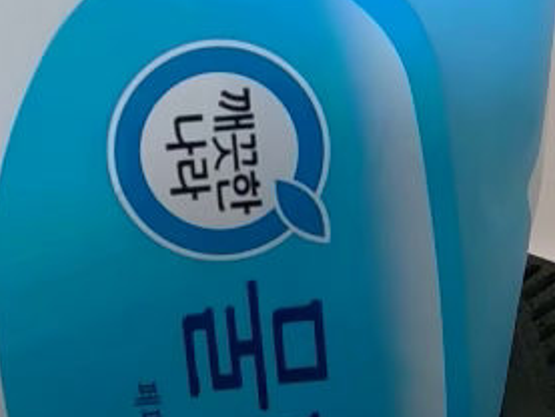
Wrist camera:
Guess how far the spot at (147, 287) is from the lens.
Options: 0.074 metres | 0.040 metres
0.074 metres
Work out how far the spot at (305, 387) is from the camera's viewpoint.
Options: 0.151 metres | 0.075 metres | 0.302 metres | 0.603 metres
0.075 metres
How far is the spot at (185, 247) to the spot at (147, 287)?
0.005 metres
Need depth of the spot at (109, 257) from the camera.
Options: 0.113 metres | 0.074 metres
0.074 metres
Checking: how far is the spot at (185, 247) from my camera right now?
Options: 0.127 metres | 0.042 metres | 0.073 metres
0.073 metres
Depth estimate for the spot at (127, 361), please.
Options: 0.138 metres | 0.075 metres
0.075 metres
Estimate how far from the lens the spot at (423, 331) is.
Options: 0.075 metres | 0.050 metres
0.075 metres
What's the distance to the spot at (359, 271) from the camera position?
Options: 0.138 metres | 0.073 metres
0.073 metres
